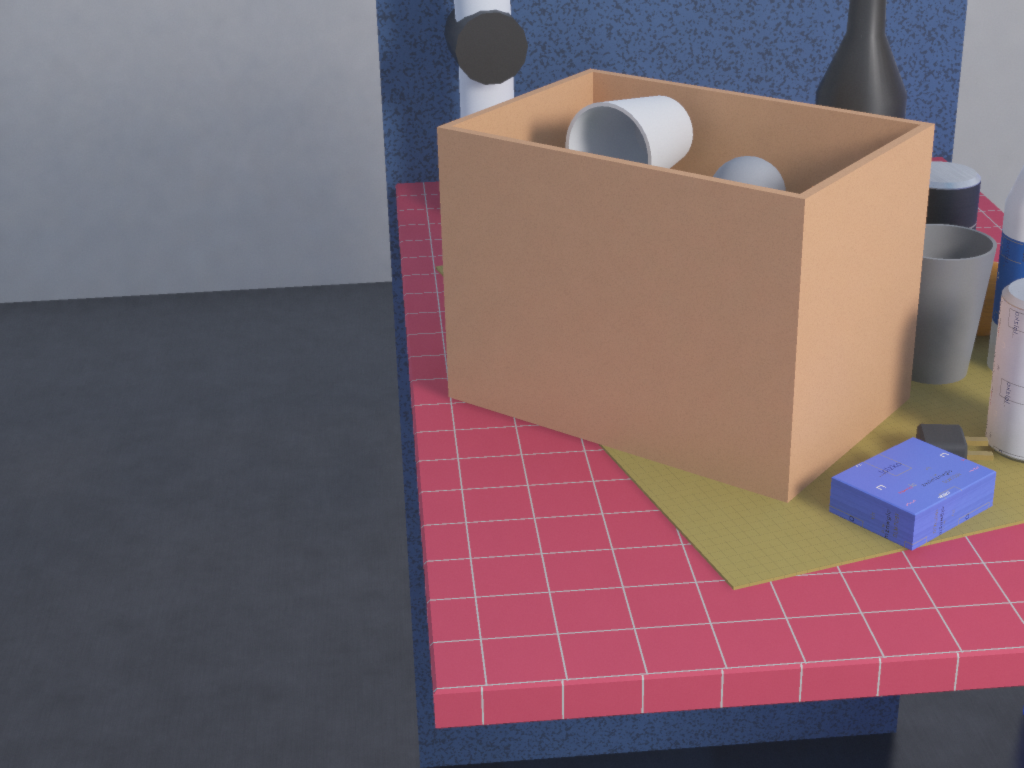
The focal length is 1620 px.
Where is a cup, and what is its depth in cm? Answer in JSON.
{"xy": [624, 136], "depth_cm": 128.0}
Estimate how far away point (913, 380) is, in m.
1.288
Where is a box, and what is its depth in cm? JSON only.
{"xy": [912, 492], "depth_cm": 107.0}
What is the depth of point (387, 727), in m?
2.198
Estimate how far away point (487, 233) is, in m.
1.195
